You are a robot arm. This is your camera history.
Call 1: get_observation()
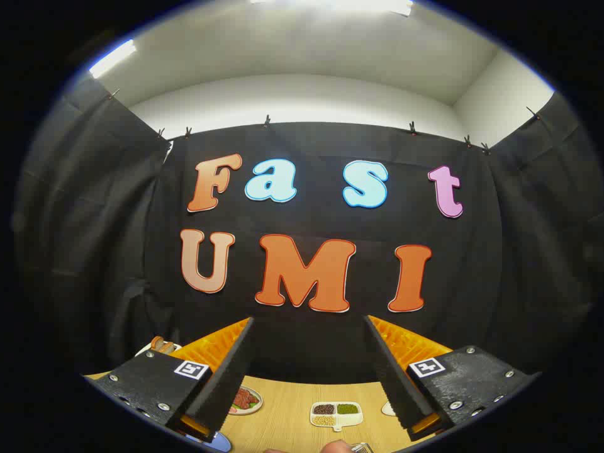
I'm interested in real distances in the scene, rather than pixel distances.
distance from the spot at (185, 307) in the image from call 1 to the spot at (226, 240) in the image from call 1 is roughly 0.448 m
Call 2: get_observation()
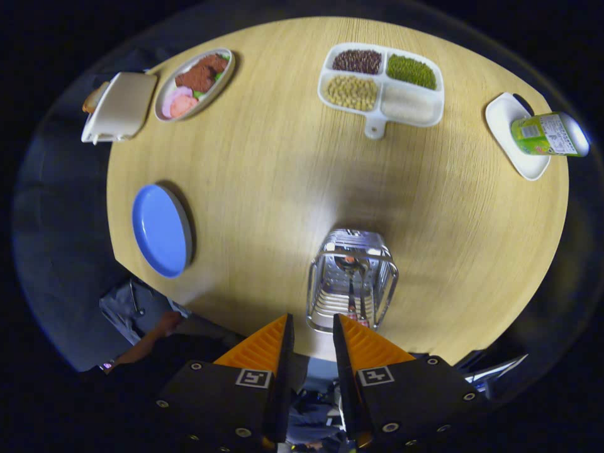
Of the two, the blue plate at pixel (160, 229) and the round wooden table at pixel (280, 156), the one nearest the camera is the round wooden table.
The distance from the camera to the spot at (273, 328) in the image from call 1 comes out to 0.706 m.
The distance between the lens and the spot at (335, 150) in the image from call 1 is 0.847 m.
